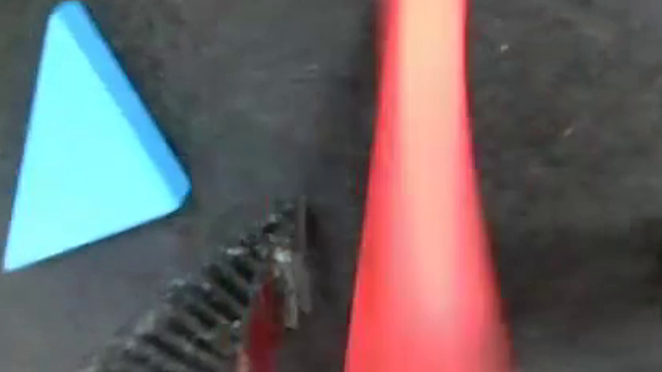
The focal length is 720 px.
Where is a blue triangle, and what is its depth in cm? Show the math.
Location: (82, 150)
Edges: (26, 133), (180, 162)
Apparent span = √((180 − 26)² + (162 − 133)²) = 157 px
Real span ≈ 2.6 cm
Depth = focal length × real span ÷ apparent span = 720 × 2.6 ÷ 157 = 11.9 cm
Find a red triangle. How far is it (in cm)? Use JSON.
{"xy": [422, 258], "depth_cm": 10.8}
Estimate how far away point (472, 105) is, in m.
0.107
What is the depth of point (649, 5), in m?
0.096
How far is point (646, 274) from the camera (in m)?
0.115
